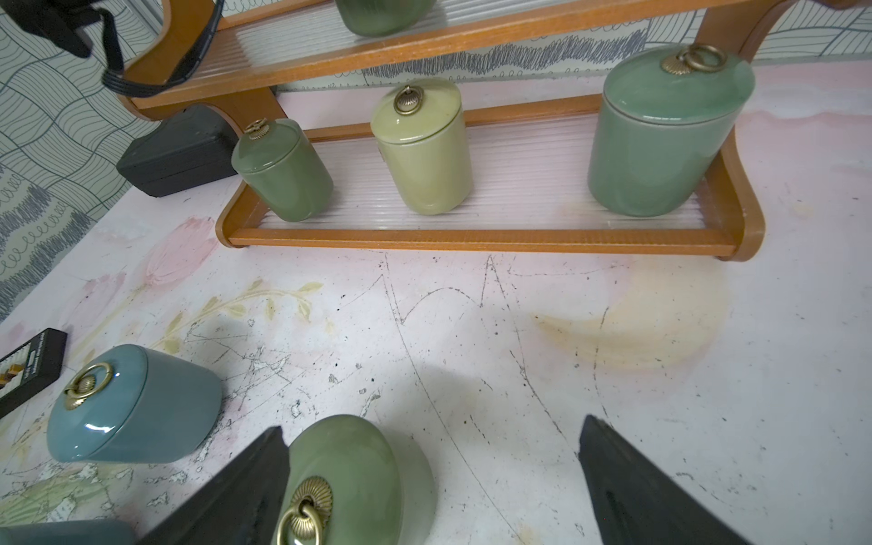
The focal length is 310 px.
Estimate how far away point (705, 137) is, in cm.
18.7
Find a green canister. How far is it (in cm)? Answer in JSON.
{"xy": [676, 93], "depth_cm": 18.3}
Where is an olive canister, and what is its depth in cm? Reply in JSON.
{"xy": [277, 161], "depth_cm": 28.6}
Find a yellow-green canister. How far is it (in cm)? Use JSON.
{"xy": [419, 127], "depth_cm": 23.5}
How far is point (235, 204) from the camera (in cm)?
36.0
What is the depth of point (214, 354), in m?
0.311
